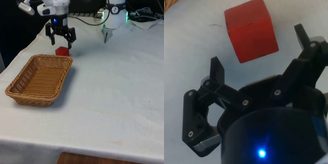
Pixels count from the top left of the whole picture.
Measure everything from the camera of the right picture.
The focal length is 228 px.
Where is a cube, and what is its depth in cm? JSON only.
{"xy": [251, 29], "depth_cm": 24.6}
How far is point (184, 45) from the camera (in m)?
0.312
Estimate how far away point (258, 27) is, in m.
0.245
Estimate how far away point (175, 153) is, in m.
0.484
